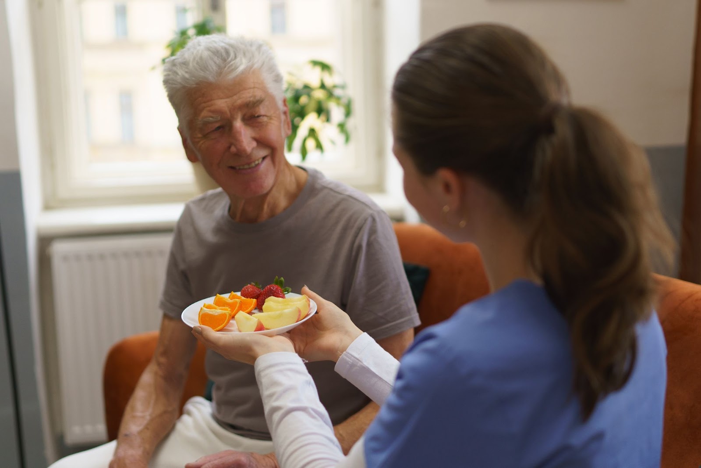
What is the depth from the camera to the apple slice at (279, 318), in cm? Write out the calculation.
Opposite edges: (255, 317), (300, 309)
True size across the line of sight ≈ 7.4 cm
Size in pixels = sqrt((300 - 255)^2 + (317 - 309)^2) = 46 px
Focal length ≈ 670 px
Distance from the camera = focal length * true size / size in pixels = 670 * 7.4 / 46 = 107.8 cm
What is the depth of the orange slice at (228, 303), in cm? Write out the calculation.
Opposite edges: (213, 302), (240, 308)
True size across the line of sight ≈ 5.0 cm
Size in pixels = sqrt((240 - 213)^2 + (308 - 302)^2) = 28 px
Distance from the camera = focal length * true size / size in pixels = 670 * 5.0 / 28 = 119.6 cm
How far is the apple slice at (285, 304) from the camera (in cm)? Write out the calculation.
Opposite edges: (265, 299), (309, 309)
True size across the line of sight ≈ 7.6 cm
Size in pixels = sqrt((309 - 265)^2 + (309 - 299)^2) = 45 px
Distance from the camera = focal length * true size / size in pixels = 670 * 7.6 / 45 = 113.2 cm
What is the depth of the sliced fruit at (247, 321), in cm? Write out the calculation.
Opposite edges: (236, 324), (263, 324)
True size across the line of sight ≈ 4.5 cm
Size in pixels = 263 - 236 = 27 px
Distance from the camera = focal length * true size / size in pixels = 670 * 4.5 / 27 = 111.7 cm
